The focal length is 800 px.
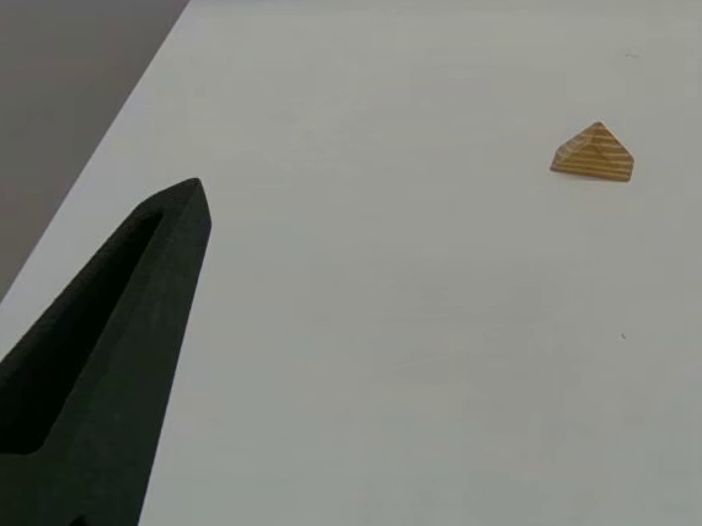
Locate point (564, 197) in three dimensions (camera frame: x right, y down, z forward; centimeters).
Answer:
(12.6, -3.9, 45.2)

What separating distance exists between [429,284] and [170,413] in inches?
5.50

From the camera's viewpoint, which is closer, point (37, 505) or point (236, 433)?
point (37, 505)

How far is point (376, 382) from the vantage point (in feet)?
1.216

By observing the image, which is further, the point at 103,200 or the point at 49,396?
the point at 103,200

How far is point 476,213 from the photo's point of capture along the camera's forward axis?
451 mm

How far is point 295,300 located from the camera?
1.373 feet

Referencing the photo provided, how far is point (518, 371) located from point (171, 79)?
1.230 ft

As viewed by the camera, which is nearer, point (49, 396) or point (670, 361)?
point (49, 396)

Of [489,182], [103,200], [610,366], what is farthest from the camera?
[103,200]

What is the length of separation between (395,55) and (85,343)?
1.764 feet

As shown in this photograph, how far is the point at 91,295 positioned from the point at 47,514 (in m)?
0.030

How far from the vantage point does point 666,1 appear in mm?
620

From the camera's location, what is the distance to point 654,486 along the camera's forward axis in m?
0.310

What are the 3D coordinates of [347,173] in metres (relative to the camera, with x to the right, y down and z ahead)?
(-0.001, -0.056, 0.495)

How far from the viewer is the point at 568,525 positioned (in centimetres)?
30.4

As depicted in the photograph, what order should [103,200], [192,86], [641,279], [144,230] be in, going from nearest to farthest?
[144,230] → [641,279] → [103,200] → [192,86]

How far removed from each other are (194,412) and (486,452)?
13.3 cm

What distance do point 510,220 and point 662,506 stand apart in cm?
18.8

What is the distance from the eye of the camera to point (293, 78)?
59.1cm

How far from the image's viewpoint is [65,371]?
0.090m

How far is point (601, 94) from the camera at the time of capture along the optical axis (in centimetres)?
52.9

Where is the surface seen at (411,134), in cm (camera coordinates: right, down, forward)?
(4.1, -8.5, 52.0)
